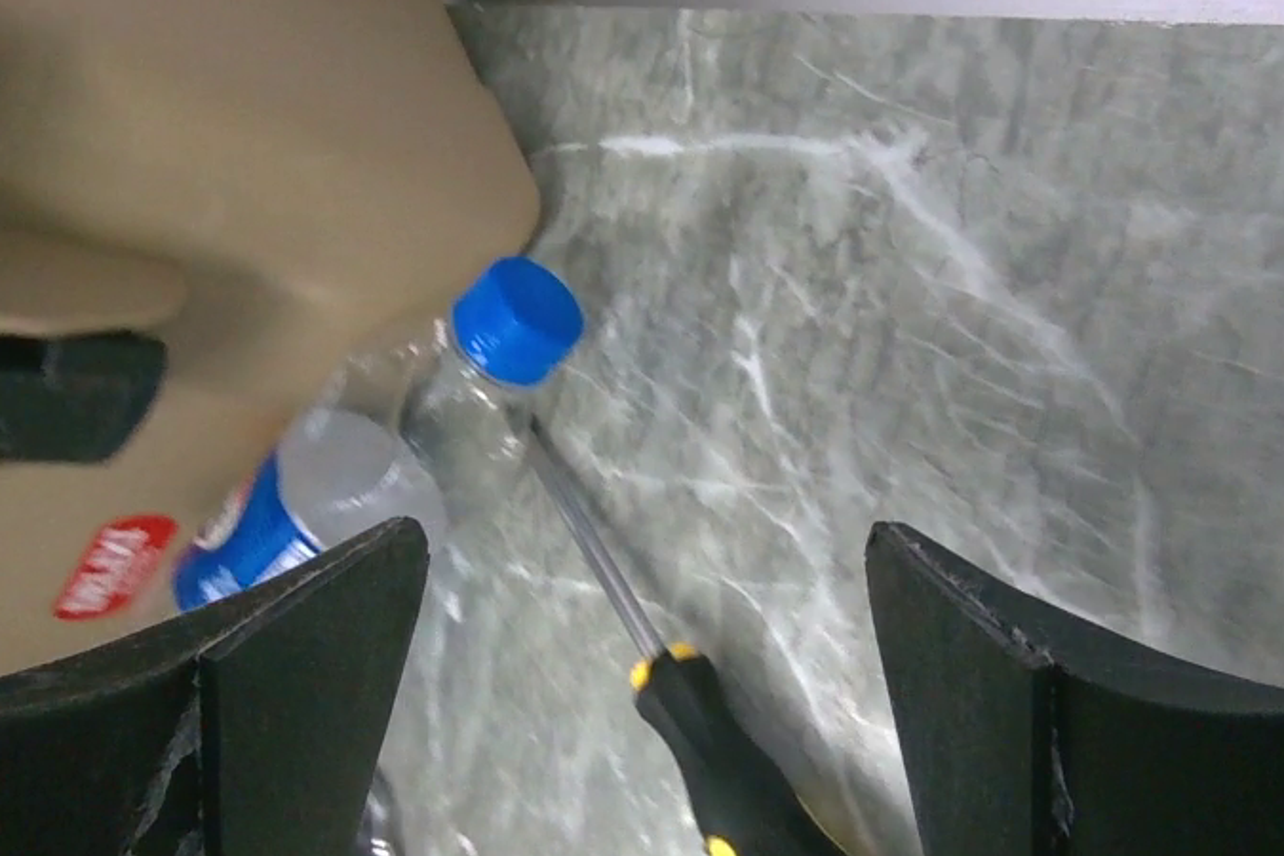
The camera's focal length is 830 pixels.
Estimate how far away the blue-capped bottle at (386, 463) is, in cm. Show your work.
True size ≈ 5.4 cm
Opposite edges: (340, 405), (444, 536)
Size in pixels = √((444 - 340)² + (536 - 405)²) = 167 px
Distance = focal length · true size / size in pixels = 830 · 5.4 / 167 = 26.8 cm
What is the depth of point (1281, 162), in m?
0.137
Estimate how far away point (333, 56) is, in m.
0.201
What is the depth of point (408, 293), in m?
0.241
